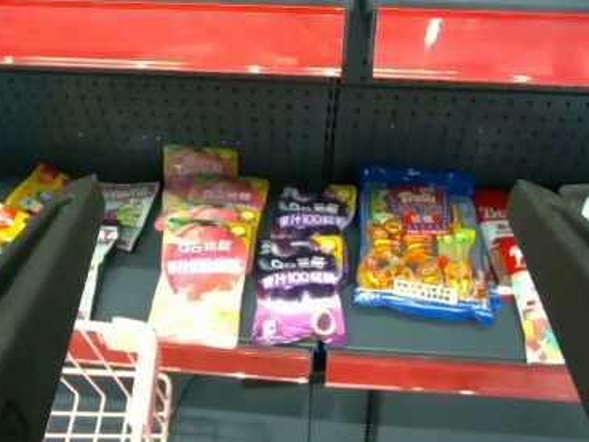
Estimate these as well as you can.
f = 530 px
The distance of the surface at (295, 172) from the surface at (474, 426) is about 0.580 m.
Judging by eye, the surface at (295, 172) is 0.805 m from the camera.
Of the surface at (389, 0) and the surface at (274, 106), the more remote from the camera is the surface at (274, 106).
The Euclidean distance from the surface at (189, 337) to the surface at (277, 10) measures 0.414 m.
The surface at (189, 337) sits 0.605 m from the camera.
As for the surface at (474, 426) and the surface at (429, 340), the farther away is the surface at (474, 426).
The distance from the camera to the surface at (277, 10) is 0.304 m.
